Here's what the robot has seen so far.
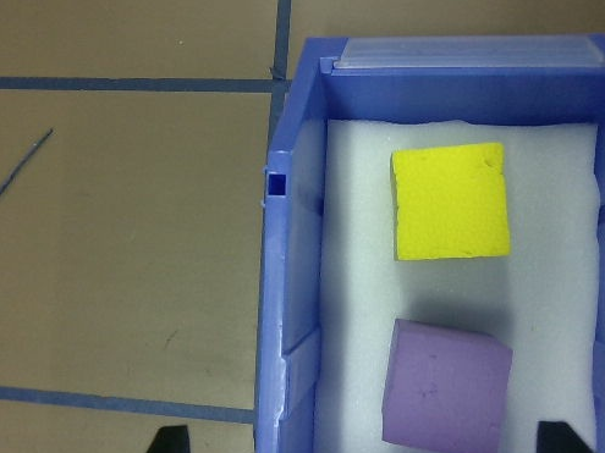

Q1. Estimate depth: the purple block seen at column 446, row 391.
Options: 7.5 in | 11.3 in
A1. 11.3 in

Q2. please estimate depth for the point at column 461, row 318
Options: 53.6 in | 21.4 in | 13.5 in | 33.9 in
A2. 13.5 in

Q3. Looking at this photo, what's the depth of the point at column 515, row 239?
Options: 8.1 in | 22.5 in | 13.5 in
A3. 13.5 in

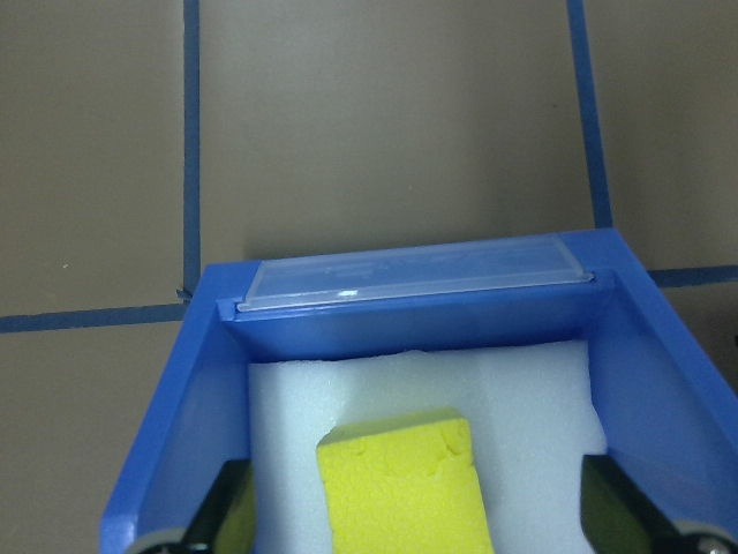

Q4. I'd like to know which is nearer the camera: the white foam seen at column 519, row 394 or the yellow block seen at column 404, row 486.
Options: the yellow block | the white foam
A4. the yellow block

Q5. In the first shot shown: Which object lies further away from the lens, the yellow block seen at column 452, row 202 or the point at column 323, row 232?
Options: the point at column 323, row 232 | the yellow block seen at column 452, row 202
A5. the point at column 323, row 232

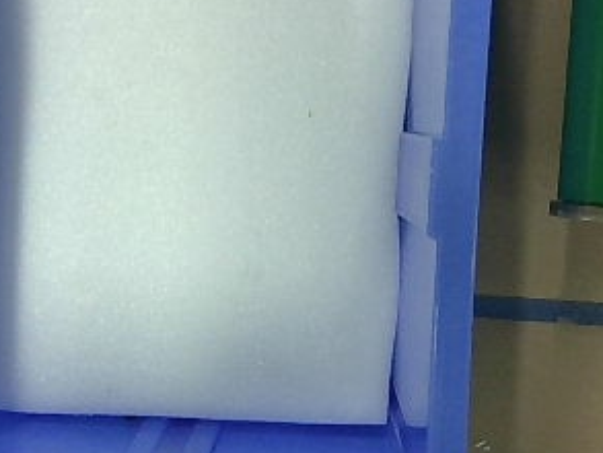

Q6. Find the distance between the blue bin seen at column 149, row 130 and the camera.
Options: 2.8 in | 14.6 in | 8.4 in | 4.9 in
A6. 14.6 in

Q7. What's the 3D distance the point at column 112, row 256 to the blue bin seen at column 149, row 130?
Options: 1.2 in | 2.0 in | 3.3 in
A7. 2.0 in

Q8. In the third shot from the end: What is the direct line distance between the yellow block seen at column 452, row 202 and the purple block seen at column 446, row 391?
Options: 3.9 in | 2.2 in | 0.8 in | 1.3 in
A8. 3.9 in

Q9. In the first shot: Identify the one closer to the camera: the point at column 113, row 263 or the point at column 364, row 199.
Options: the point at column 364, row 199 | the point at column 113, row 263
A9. the point at column 364, row 199

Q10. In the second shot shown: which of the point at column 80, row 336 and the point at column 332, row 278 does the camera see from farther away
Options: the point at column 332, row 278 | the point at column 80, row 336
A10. the point at column 80, row 336

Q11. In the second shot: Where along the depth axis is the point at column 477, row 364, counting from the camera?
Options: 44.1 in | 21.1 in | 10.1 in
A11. 10.1 in

